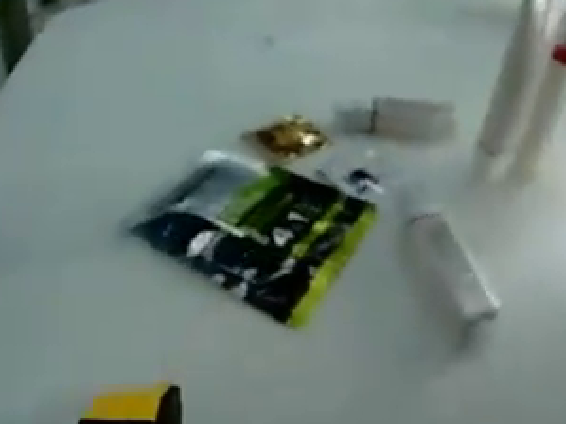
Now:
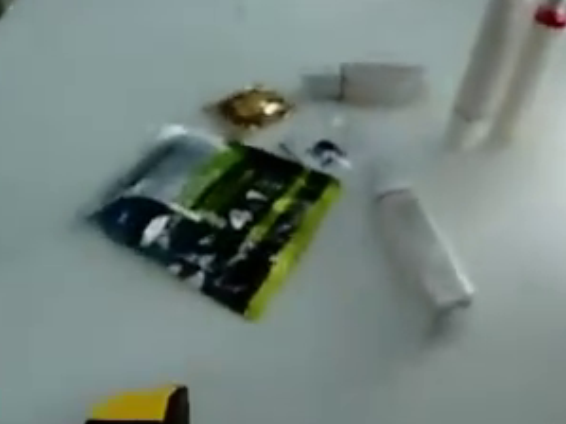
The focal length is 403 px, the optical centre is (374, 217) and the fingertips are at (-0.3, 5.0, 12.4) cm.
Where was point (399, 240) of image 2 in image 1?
[430, 258]
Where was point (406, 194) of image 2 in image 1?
[436, 217]
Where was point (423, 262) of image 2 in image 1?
[451, 277]
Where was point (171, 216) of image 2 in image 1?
[215, 232]
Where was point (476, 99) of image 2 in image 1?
[499, 134]
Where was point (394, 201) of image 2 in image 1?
[426, 224]
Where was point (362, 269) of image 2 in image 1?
[396, 285]
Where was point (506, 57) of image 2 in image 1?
[527, 95]
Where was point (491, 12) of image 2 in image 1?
[512, 52]
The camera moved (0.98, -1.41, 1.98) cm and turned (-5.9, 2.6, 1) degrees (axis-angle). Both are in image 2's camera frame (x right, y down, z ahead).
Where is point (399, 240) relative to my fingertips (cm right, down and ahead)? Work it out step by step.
Match in image 1: (430, 258)
Lens distortion: small
Corrected for the turn = (430, 258) rotated by (5.9, -2.6, -1) degrees = (412, 215)
Disparity in y = 215 - 240 = -25 px
Pixels from centre = 215 - 217 = -2 px
Depth = (focal length * move down - pixels from centre * move ahead) / disparity = (403 * (-1.41) - (-2) * 1.98) / (-25) = (-568.23 - (-3.96)) / (-25) = -564.27 / (-25) = 22.6 cm
Right of the camera = (x - centre x) * depth / focal length = (399 - 374) * 22.6 / 403 = 1.4 cm
Down from the camera = (y - centre y) * depth / focal length = (240 - 217) * 22.6 / 403 = 1.3 cm
Offset = (right, down, depth) - fingertips = (1.4, 1.3, 22.6) - (-0.3, 5.0, 12.4) = (1.7, -3.7, 10.2) cm
Between the fingers? no
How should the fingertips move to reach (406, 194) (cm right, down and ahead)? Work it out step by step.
Match in image 1: (436, 217)
Lens distortion: small
Corrected for the turn = (436, 217) rotated by (5.9, -2.6, -1) degrees = (417, 175)
Disparity in y = 175 - 194 = -19 px
Pixels from centre = 175 - 217 = -42 px
Depth = (focal length * move down - pixels from centre * move ahead) / disparity = (403 * (-1.41) - (-42) * 1.98) / (-19) = (-568.23 - (-83.16)) / (-19) = -485.07 / (-19) = 25.5 cm
Right of the camera = (x - centre x) * depth / focal length = (406 - 374) * 25.5 / 403 = 2.0 cm
Down from the camera = (y - centre y) * depth / focal length = (194 - 217) * 25.5 / 403 = -1.5 cm
Offset = (right, down, depth) - fingertips = (2.0, -1.5, 25.5) - (-0.3, 5.0, 12.4) = (2.3, -6.5, 13.1) cm
Between the fingers? no
